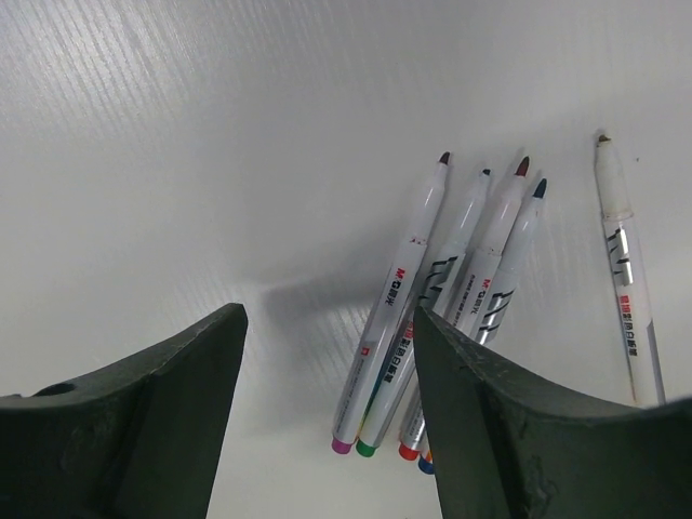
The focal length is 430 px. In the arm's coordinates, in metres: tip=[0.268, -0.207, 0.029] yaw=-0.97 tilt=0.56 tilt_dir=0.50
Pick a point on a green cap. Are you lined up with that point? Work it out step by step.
Green cap: at (363, 449)
Spot straight below the gripper: (346, 296)
Gap right in the picture ≈ 0.007 m
Gap up in the picture ≈ -0.071 m
Picture right, in the arm's axes = (cos(yaw), sin(yaw)) = (cos(-0.97), sin(-0.97)) = (0.565, -0.825)
Picture up, in the arm's axes = (-sin(yaw), cos(yaw)) = (0.825, 0.565)
Move = gap right · picture right + gap up · picture up = 0.007 · (0.565, -0.825) + (-0.071) · (0.825, 0.565) = (-0.055, -0.046) m
Target = tip + move = (0.268, -0.207) + (-0.055, -0.046) = (0.213, -0.253) m
Length of the move = √((-0.055)² + (-0.046)²) = 0.072 m
Lined up (within 0.02 m)? 0.072 ≥ 0.02, so no
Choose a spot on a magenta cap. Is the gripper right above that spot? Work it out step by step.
Magenta cap: at (340, 448)
Spot straight below the gripper: (346, 296)
Gap right in the picture ≈ -0.004 m
Gap up in the picture ≈ -0.069 m
Picture right, in the arm's axes = (cos(yaw), sin(yaw)) = (cos(-0.97), sin(-0.97)) = (0.565, -0.825)
Picture up, in the arm's axes = (-sin(yaw), cos(yaw)) = (0.825, 0.565)
Move = gap right · picture right + gap up · picture up = -0.004 · (0.565, -0.825) + (-0.069) · (0.825, 0.565) = (-0.059, -0.036) m
Target = tip + move = (0.268, -0.207) + (-0.059, -0.036) = (0.209, -0.243) m
Length of the move = √((-0.059)² + (-0.036)²) = 0.069 m
Lined up (within 0.02 m)? 0.069 ≥ 0.02, so no
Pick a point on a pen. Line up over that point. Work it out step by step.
Pen: at (381, 327)
Spot straight below the gripper: (346, 296)
Gap right in the picture ≈ 0.014 m
Gap up in the picture ≈ -0.012 m
Picture right, in the arm's axes = (cos(yaw), sin(yaw)) = (cos(-0.97), sin(-0.97)) = (0.565, -0.825)
Picture up, in the arm's axes = (-sin(yaw), cos(yaw)) = (0.825, 0.565)
Move = gap right · picture right + gap up · picture up = 0.014 · (0.565, -0.825) + (-0.012) · (0.825, 0.565) = (-0.002, -0.018) m
Target = tip + move = (0.268, -0.207) + (-0.002, -0.018) = (0.266, -0.225) m
Length of the move = √((-0.002)² + (-0.018)²) = 0.018 m
Lined up to begin with (within 0.02 m)? 0.018 < 0.02, so yes
